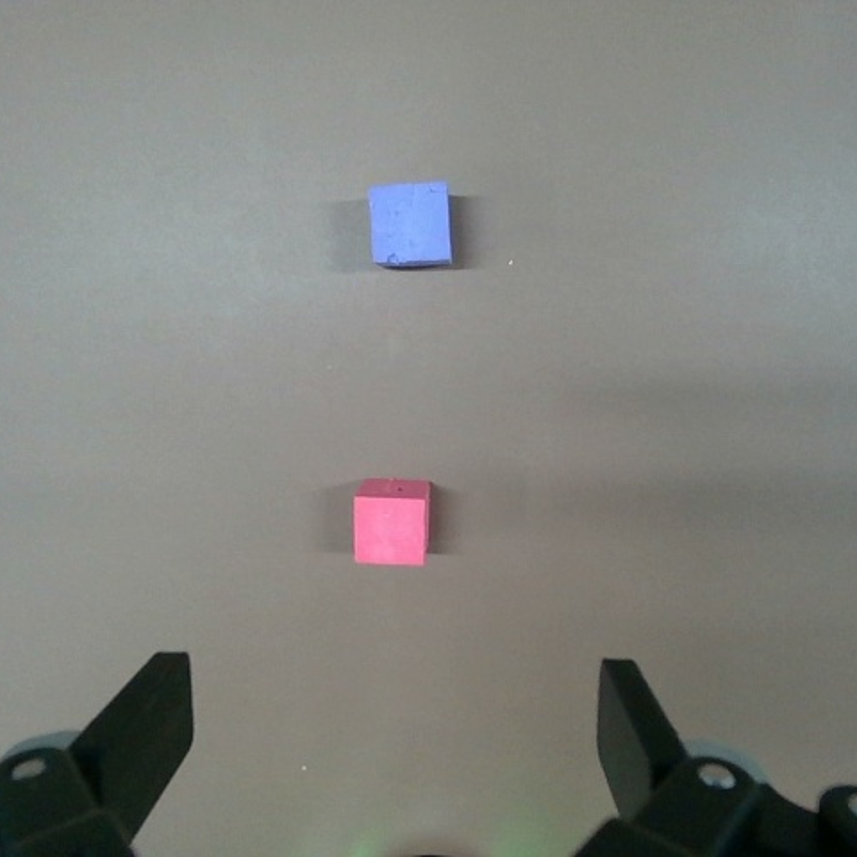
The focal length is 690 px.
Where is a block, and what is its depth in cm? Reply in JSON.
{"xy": [407, 213], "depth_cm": 53.4}
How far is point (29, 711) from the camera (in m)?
0.694
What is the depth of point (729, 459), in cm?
61.8
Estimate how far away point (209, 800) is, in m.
0.707
